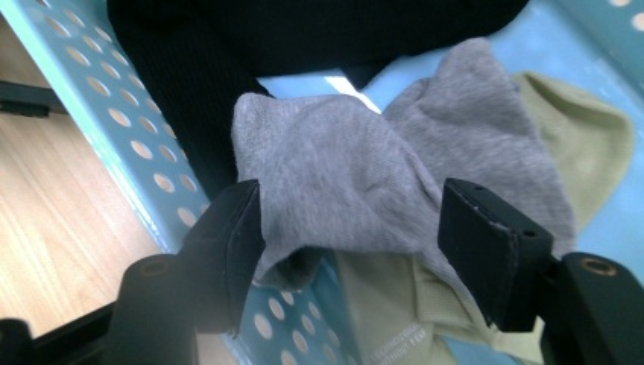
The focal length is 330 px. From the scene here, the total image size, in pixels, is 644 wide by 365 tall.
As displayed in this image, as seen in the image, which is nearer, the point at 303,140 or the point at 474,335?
the point at 303,140

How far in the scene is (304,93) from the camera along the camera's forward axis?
18.2cm

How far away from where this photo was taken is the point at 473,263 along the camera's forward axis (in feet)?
0.267

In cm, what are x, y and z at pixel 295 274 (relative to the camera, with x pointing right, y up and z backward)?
(-1.1, -3.8, -13.6)

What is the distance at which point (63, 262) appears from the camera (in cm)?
19.7

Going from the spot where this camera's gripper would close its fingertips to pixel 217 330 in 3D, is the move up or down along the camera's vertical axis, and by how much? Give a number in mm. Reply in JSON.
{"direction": "down", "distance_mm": 25}

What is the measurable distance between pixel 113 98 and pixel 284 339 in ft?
0.366

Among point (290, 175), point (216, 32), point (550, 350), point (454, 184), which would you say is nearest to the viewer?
point (550, 350)

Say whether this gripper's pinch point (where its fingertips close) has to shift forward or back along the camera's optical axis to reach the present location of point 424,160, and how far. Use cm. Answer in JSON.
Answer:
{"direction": "forward", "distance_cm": 3.8}

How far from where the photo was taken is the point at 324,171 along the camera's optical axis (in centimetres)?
13.2

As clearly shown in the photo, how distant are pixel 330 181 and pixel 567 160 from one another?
0.387ft

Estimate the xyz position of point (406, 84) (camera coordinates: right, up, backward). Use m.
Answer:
(0.045, 0.052, -0.176)

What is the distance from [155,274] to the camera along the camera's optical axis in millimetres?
62

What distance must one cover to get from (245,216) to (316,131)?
58 millimetres

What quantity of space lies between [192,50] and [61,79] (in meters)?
0.071

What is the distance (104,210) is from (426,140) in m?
0.186

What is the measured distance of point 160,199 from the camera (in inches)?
4.29

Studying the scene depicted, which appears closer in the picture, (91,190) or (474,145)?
(474,145)

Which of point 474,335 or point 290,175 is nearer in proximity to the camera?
point 290,175

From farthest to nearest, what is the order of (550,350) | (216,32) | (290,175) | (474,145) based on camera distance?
1. (216,32)
2. (474,145)
3. (290,175)
4. (550,350)

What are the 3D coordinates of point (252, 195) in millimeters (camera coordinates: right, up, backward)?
(-19, -4, -90)

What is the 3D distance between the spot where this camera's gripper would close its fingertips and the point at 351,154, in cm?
2.5

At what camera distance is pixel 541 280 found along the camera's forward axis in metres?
0.066

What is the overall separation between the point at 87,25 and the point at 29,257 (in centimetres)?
14.6

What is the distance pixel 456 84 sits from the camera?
13.5cm

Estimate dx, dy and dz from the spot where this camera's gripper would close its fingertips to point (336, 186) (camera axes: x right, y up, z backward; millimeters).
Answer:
(-3, 5, -18)

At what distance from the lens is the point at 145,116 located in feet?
0.455
